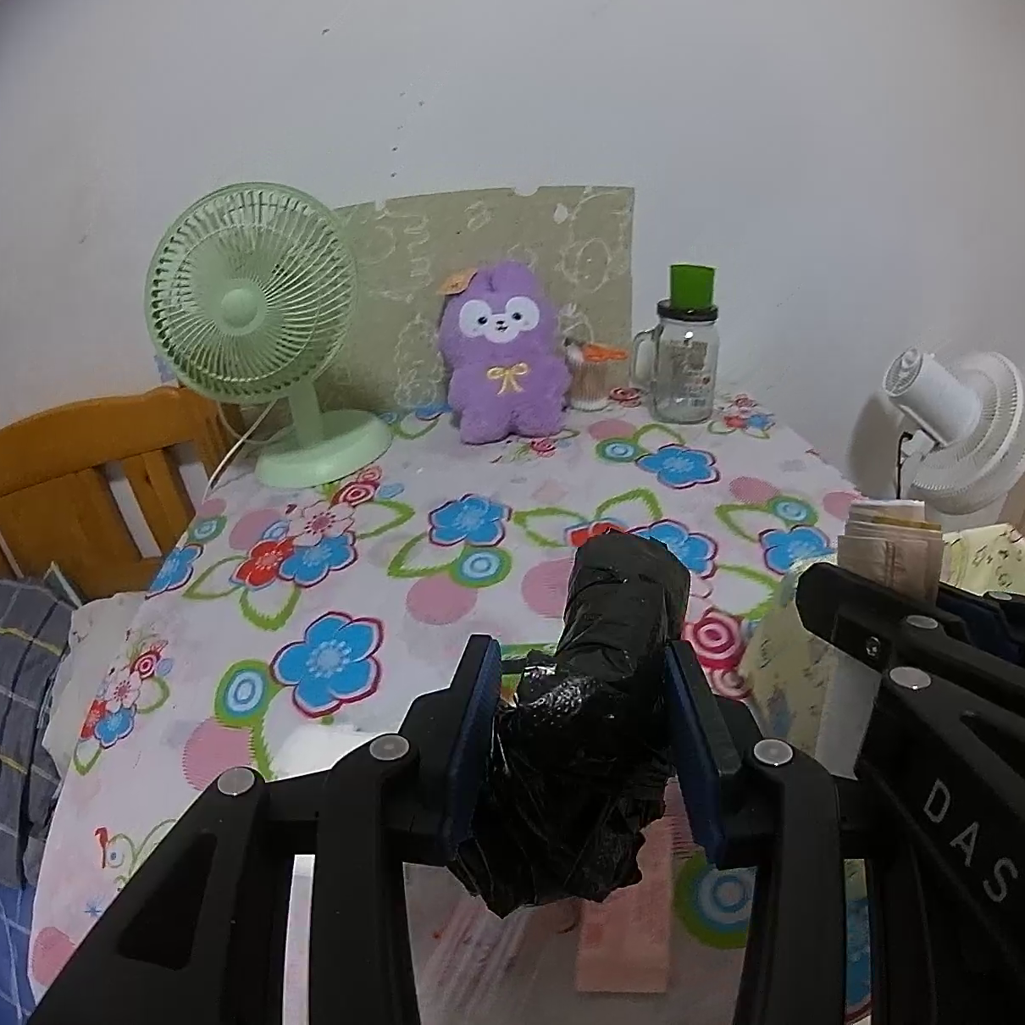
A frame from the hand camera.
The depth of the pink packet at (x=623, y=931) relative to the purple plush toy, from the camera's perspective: closer.
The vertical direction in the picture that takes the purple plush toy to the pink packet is down.
